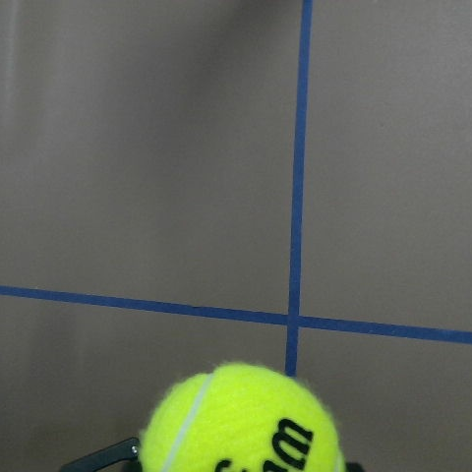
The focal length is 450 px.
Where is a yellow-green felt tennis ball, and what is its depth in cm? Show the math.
Position in the image: (240, 417)
Endpoints: (151, 417), (330, 417)
Apparent size = 330 - 151 = 179 px
Actual size ≈ 6.1 cm
Depth = focal length * actual size / apparent size = 450 * 6.1 / 179 = 15.3 cm
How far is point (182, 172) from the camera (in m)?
0.47
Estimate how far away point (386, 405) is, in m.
0.38
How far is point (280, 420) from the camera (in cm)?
14.3
